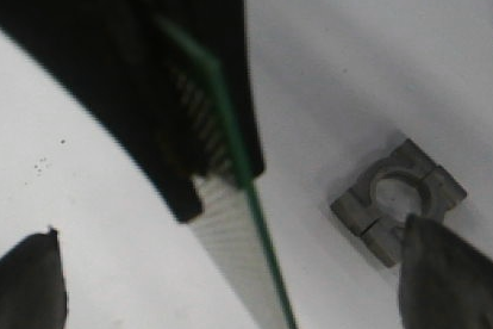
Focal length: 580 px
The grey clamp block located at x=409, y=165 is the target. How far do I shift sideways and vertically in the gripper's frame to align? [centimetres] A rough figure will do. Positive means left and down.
(-9, 5)
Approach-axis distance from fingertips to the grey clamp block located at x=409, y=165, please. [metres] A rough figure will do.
0.15
